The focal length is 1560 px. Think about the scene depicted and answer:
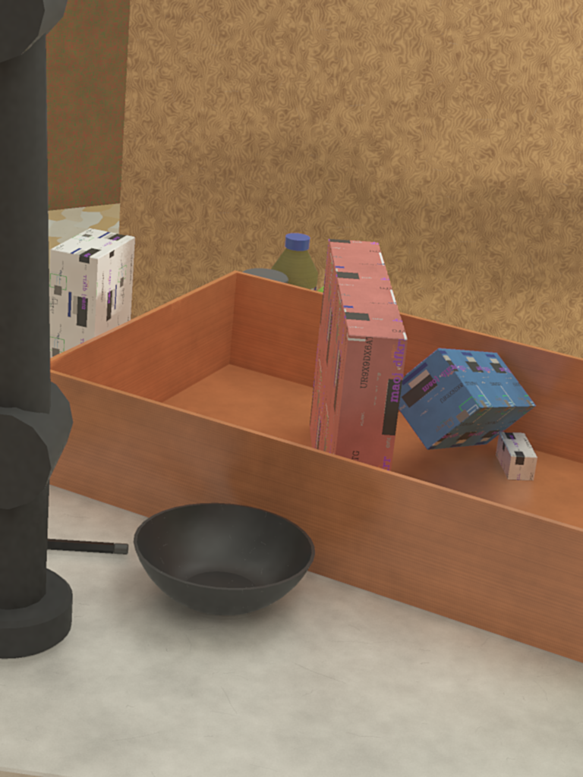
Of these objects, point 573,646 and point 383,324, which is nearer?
point 573,646

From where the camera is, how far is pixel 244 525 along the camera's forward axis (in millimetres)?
1440

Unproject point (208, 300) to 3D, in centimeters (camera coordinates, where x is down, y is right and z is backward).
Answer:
(-10.2, -9.6, -180.1)

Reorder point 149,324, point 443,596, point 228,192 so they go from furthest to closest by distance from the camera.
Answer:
point 228,192 > point 149,324 > point 443,596

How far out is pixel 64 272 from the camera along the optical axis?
1.704 m

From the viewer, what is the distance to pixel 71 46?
14.509ft

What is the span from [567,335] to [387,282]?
702mm

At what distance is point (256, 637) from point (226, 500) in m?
0.171

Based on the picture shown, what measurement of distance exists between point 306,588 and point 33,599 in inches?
10.37

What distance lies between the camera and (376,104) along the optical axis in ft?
6.839

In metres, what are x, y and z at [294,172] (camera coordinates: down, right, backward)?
(-0.295, 0.005, -2.131)

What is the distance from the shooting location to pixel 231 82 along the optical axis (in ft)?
6.871

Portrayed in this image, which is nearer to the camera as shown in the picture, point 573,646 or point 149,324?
point 573,646

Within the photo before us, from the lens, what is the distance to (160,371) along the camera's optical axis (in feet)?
5.715

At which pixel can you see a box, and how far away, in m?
(516, 456), 1.646 m

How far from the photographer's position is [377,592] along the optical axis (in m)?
1.410

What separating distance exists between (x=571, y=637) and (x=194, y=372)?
642mm

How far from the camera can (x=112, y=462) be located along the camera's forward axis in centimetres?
150.8
